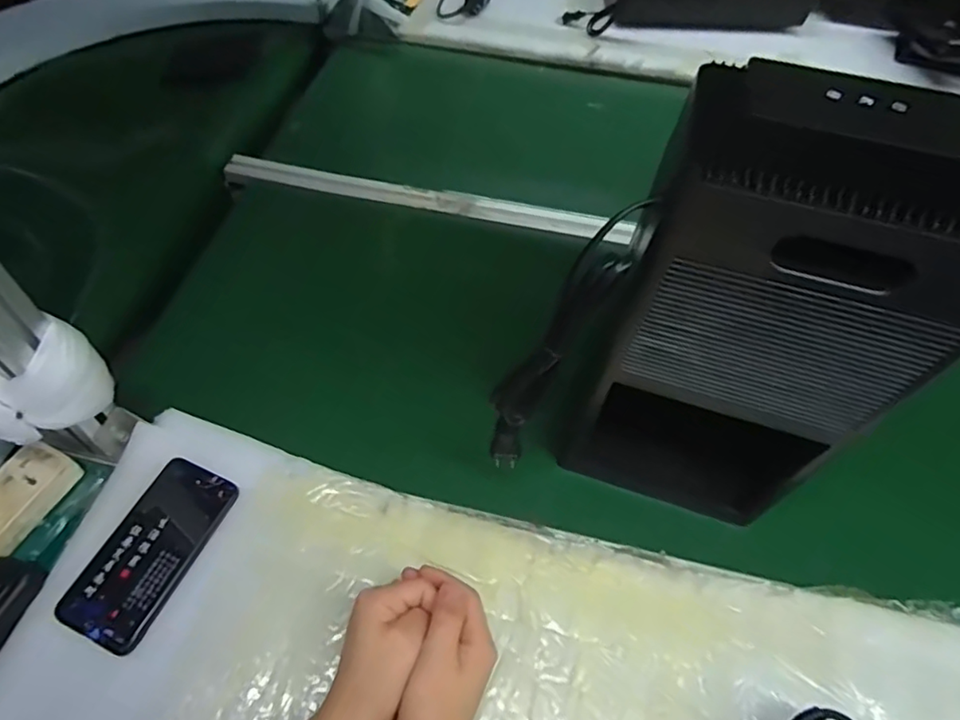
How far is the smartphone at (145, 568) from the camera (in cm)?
50.4
